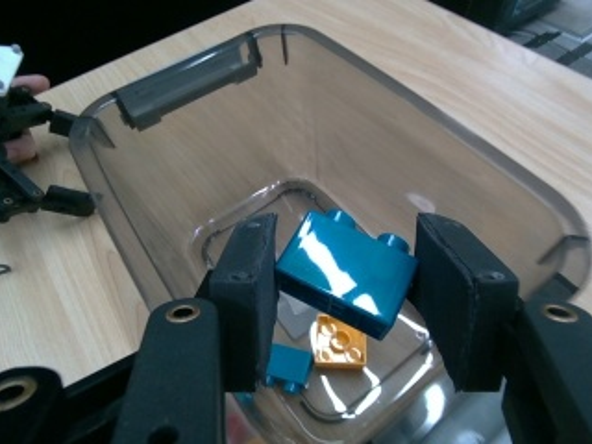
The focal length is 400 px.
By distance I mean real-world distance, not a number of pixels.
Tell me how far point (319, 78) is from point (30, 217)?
0.926 feet

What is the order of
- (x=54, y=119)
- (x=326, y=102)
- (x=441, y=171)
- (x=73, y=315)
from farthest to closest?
(x=54, y=119) → (x=73, y=315) → (x=326, y=102) → (x=441, y=171)

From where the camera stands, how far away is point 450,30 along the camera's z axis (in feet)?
1.528

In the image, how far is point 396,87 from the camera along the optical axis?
21.5 cm

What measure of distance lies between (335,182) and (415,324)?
130 mm

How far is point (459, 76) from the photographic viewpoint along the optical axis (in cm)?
41.5

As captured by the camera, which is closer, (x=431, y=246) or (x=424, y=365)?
(x=431, y=246)

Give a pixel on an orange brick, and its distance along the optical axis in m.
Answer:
(337, 341), 0.258 m

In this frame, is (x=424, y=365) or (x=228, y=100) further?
(x=228, y=100)

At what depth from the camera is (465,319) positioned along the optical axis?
0.241 ft

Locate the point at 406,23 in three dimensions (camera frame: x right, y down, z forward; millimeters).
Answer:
(135, -243, 483)

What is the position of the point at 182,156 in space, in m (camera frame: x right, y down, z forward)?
(-0.080, -0.046, 0.287)

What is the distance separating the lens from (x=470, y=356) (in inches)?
2.90

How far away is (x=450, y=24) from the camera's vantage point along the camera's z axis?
18.61 inches

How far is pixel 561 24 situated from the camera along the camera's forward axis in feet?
4.954

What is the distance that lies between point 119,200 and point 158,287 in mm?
53

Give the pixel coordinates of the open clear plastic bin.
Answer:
(494,171)

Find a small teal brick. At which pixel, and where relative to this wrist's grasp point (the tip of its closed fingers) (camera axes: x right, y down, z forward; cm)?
(289, 365), offset (-1.7, 8.0, 13.0)

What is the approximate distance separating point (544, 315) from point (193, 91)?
24.8 centimetres

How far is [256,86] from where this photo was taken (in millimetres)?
285
